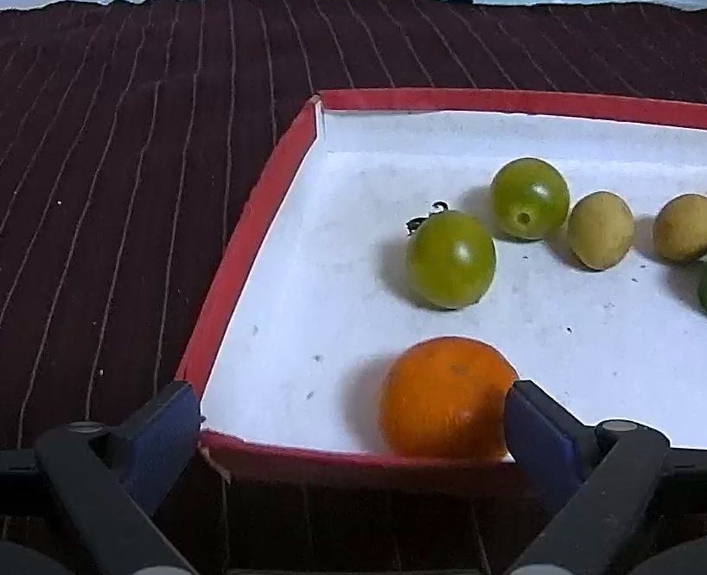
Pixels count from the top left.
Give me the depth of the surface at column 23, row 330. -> 9.5 inches.
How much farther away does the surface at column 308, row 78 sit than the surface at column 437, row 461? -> 9.2 inches.
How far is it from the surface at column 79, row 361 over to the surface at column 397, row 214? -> 5.7 inches.
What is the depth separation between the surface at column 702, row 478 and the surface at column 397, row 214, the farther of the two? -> 7.8 inches.
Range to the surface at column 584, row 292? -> 9.4 inches.
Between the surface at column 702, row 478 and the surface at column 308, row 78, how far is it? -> 14.0 inches.
